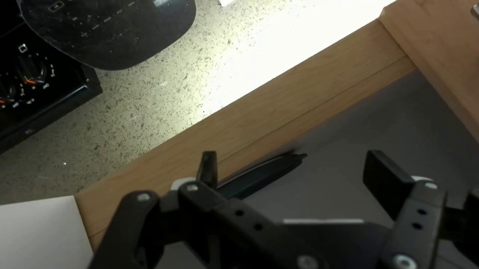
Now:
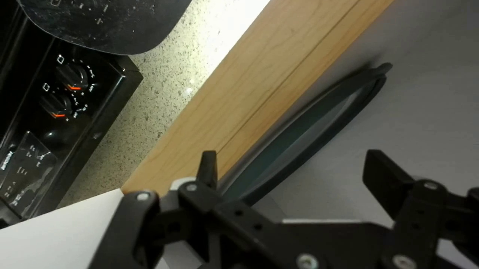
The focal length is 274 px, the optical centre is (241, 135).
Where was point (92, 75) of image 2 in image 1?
[52, 74]
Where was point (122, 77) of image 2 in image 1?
[84, 86]
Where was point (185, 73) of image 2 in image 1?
[143, 100]
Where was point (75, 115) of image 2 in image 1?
[15, 104]
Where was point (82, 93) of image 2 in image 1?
[33, 87]
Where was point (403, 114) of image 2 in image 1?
[308, 188]
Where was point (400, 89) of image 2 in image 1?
[310, 169]
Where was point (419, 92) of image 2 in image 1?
[321, 176]
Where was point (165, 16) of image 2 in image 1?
[144, 49]
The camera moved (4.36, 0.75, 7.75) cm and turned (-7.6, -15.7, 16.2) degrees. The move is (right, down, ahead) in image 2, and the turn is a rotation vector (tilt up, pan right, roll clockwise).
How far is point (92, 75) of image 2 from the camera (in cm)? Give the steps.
Same point in image 1: (52, 74)
Lens distortion: small
Without the rotation = (52, 74) rotated by (7.6, 15.7, -16.2) degrees = (131, 86)
Shift in x = 131 − 92 = 39 px
Pixels from centre = 131 − 241 = -110 px
Depth = (focal length × move right − pixels from centre × move ahead) ÷ shift = (274 × 4.36 − (-110) × 7.75) ÷ 39 = (1194.64 − (-852.5)) ÷ 39 = 2047.14 ÷ 39 = 52.5 cm
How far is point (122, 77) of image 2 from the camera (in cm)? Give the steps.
Same point in image 1: (84, 86)
Lens distortion: small
Without the rotation = (84, 86) rotated by (7.6, 15.7, -16.2) degrees = (158, 88)
Shift in x = 158 − 122 = 36 px
Pixels from centre = 158 − 241 = -83 px
Depth = (focal length × move right − pixels from centre × move ahead) ÷ shift = (274 × 4.36 − (-83) × 7.75) ÷ 36 = (1194.64 − (-643.25)) ÷ 36 = 1837.89 ÷ 36 = 51.1 cm
